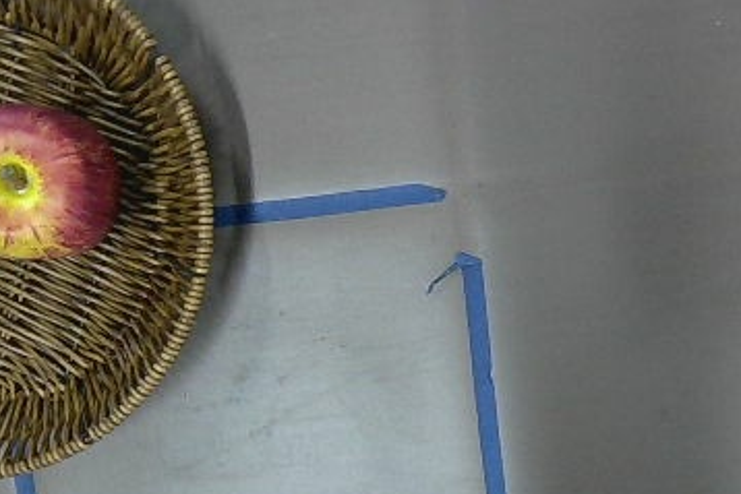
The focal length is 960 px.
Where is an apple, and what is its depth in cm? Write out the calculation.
Location: (30, 178)
Edge pixels: (30, 106), (30, 257)
Apparent size = 257 - 106 = 151 px
Actual size ≈ 6.3 cm
Distance from the camera = focal length × actual size / apparent size = 960 × 6.3 / 151 = 40.1 cm
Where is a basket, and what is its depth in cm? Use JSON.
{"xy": [3, 364], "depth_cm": 47.2}
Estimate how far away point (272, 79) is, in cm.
45.5
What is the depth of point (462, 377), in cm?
47.4
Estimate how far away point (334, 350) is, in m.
0.473
